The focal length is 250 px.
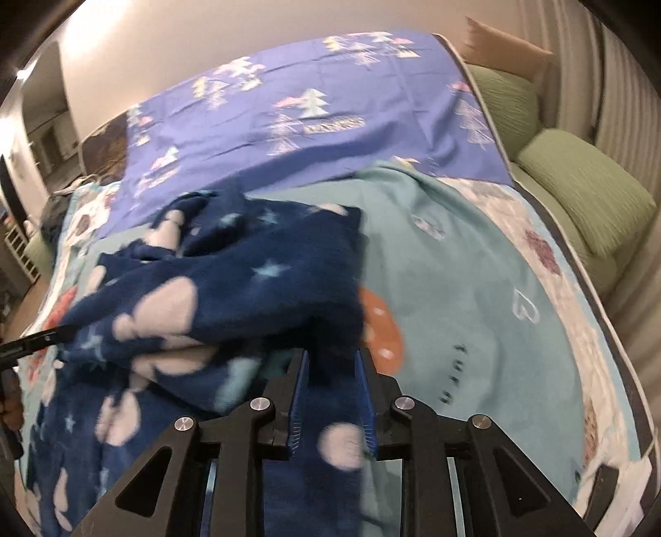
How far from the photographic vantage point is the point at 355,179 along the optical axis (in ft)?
1.501

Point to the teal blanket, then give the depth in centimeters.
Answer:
[475, 289], 23.9 centimeters

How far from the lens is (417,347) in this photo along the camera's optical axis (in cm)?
19.2

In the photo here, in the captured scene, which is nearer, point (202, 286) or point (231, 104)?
point (202, 286)

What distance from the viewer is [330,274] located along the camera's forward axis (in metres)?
0.181

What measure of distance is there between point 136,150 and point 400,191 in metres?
1.201

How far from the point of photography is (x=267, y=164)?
22.43 inches

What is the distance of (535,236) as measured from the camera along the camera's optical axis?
349 millimetres

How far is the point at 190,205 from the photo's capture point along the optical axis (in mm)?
346

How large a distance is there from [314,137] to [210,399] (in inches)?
26.11

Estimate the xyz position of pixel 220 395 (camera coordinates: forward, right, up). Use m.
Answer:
(0.137, -0.069, -0.064)

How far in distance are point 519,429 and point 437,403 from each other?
0.280 ft

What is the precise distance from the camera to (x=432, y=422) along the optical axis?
0.217ft

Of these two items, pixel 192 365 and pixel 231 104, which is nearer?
pixel 192 365

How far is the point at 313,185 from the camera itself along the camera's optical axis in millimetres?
438

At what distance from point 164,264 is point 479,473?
0.250 metres

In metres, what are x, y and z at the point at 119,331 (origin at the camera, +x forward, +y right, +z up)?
(0.148, -0.170, -0.032)

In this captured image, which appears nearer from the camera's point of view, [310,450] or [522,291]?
[310,450]
